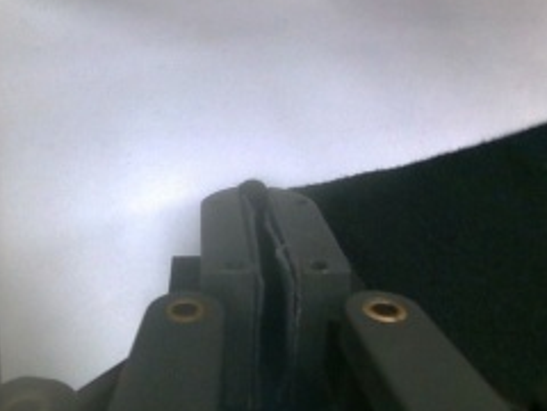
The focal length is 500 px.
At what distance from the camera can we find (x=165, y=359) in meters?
0.060

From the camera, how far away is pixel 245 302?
7.8 cm

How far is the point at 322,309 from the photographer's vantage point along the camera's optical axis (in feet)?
0.256

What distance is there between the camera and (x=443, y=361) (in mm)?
63

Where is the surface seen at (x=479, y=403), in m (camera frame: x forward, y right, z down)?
(0.056, 0.022, 0.021)

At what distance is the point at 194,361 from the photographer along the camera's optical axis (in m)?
0.060

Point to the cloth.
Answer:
(523, 224)

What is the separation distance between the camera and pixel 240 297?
7.7cm

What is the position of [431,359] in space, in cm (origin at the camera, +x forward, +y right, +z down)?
(6.3, 1.9, 1.9)

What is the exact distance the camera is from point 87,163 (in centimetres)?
11.8

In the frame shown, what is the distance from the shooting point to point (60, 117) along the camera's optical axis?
126 mm
